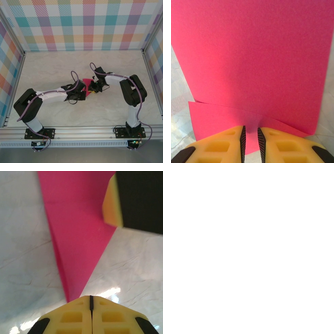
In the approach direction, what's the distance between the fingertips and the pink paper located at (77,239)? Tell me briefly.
4.6 centimetres or so.

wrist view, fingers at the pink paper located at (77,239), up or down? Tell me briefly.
Should be up.

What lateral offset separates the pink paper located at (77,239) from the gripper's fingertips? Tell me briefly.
Approximately 1.3 centimetres left.

